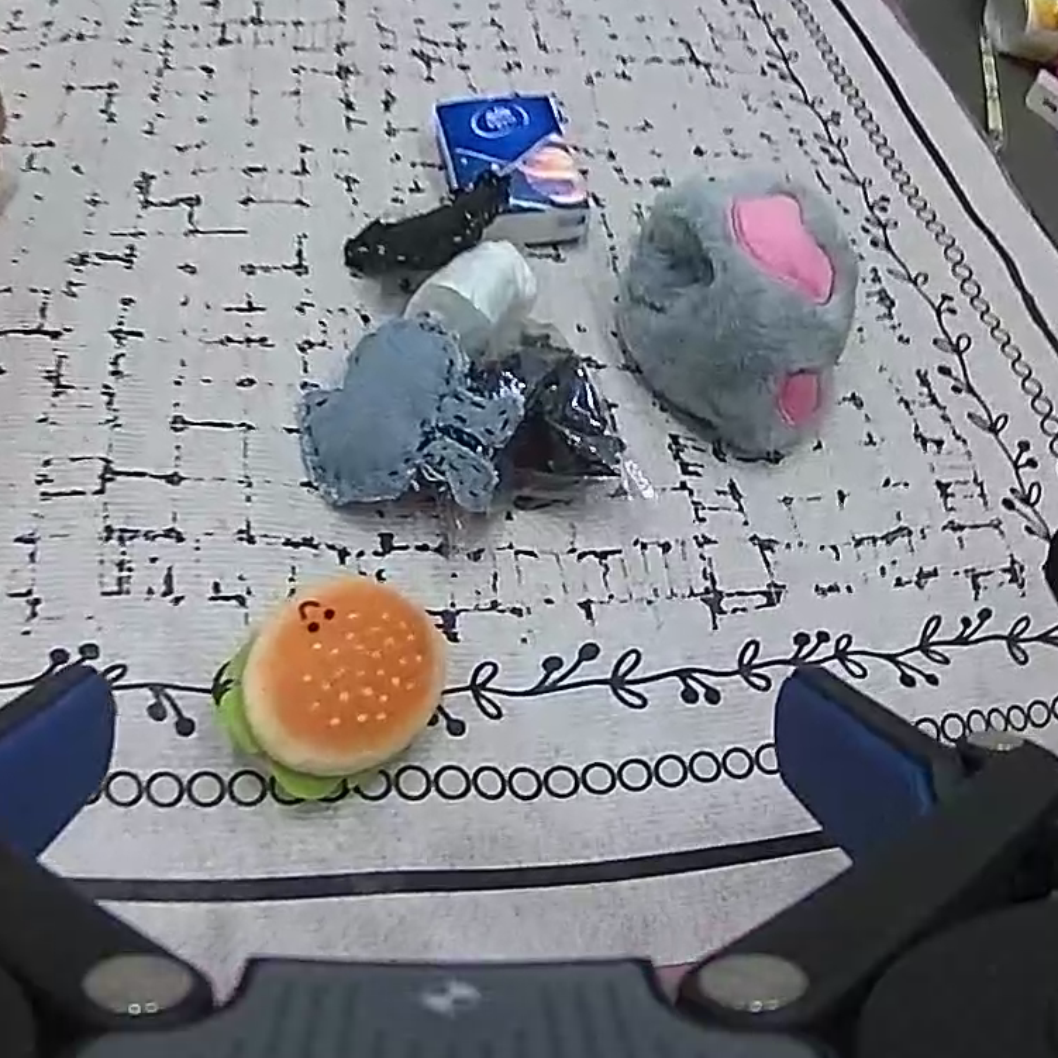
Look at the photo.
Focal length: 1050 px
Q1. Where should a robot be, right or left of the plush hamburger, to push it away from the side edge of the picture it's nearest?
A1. left

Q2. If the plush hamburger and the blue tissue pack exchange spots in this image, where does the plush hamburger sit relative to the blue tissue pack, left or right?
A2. right

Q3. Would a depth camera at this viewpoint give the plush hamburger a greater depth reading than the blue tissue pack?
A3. no

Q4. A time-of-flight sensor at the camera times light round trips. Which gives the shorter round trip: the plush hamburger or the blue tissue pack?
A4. the plush hamburger

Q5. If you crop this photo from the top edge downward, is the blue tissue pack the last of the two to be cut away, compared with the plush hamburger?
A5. no

